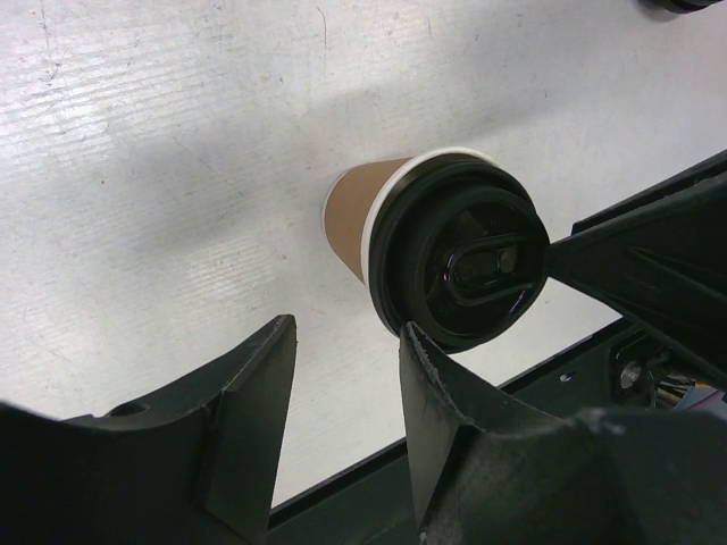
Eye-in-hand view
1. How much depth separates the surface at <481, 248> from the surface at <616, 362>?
Roughly 0.251 m.
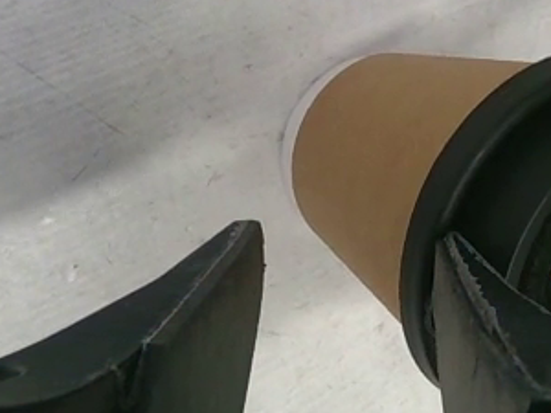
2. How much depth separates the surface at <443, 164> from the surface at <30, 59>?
Roughly 0.043 m.
